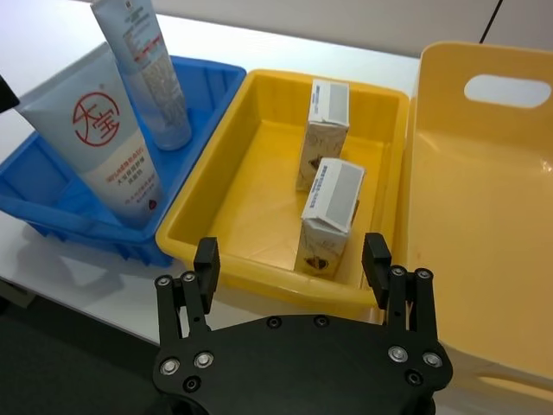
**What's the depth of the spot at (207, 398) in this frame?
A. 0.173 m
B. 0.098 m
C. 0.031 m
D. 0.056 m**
B. 0.098 m

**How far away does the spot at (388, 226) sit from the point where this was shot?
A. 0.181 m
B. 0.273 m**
B. 0.273 m

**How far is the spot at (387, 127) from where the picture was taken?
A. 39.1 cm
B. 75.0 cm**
A. 39.1 cm

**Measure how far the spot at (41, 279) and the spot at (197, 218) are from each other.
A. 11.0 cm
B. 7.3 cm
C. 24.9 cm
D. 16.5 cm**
D. 16.5 cm

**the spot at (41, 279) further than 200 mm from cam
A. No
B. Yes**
B. Yes

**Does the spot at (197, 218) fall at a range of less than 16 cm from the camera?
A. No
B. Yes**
A. No

